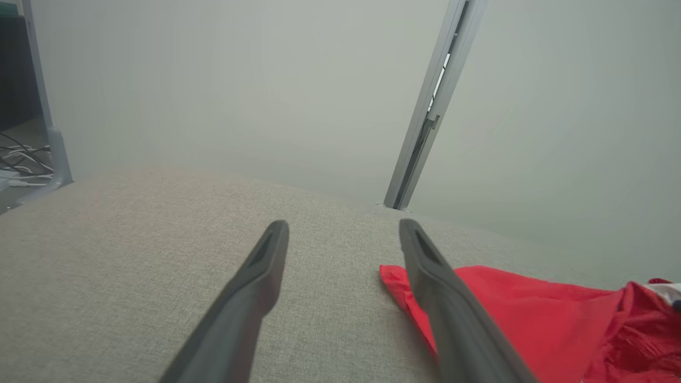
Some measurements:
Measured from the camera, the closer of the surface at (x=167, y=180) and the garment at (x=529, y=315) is the garment at (x=529, y=315).
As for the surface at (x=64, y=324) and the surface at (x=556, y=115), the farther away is the surface at (x=556, y=115).
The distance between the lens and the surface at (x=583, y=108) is 64.0 cm.
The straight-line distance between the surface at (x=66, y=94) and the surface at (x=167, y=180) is 61.5 cm.
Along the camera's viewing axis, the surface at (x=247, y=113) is 70.7 cm out.
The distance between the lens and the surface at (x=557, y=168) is 69.8 cm.
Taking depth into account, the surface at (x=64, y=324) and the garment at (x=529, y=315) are 36.2 cm apart.
